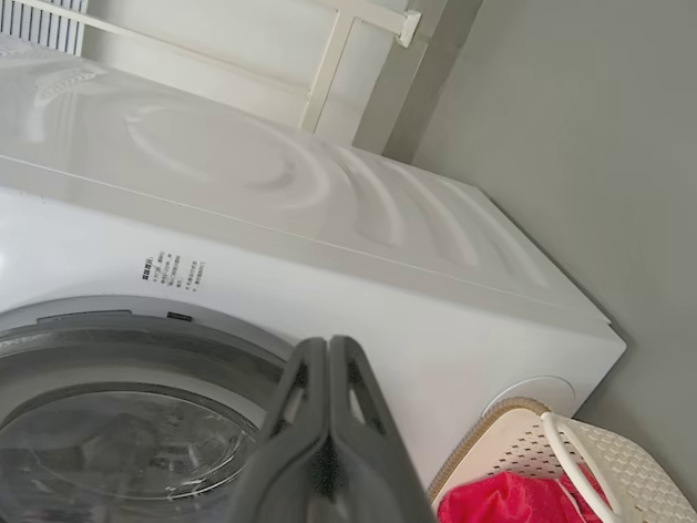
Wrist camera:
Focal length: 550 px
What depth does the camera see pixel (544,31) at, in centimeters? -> 93.0 cm
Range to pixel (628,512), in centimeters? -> 41.0 cm
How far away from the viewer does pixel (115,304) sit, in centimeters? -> 44.5 cm
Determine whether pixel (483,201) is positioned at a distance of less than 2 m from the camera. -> yes
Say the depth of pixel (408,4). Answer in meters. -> 1.401 m
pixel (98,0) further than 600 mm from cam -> yes
